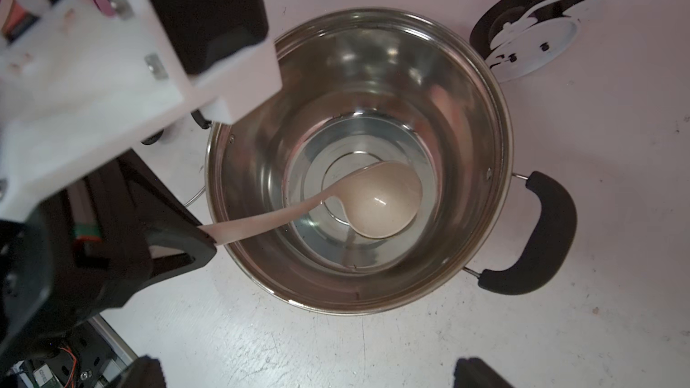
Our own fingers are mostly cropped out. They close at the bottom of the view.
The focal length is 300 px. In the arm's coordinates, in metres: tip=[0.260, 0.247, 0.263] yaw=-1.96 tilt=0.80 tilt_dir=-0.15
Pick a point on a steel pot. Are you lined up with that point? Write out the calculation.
Steel pot: at (390, 91)
Where the gripper would land if it went straight down: (370, 326)
Offset right in the image: about 0.036 m
Offset up in the image: about 0.234 m
Image right, in the arm's axes = (cos(yaw), sin(yaw)) = (cos(-1.96), sin(-1.96)) = (-0.379, -0.925)
Image up, in the arm's axes = (-sin(yaw), cos(yaw)) = (0.925, -0.379)
Move = offset right * image right + offset up * image up = 0.036 * (-0.379, -0.925) + 0.234 * (0.925, -0.379) = (0.203, -0.122) m
Target = tip + move = (0.260, 0.247) + (0.203, -0.122) = (0.463, 0.125) m
Length of the move = sqrt(0.203^2 + (-0.122)^2) = 0.237 m
Lined up (within 0.02 m)? 0.237 >= 0.02, so no
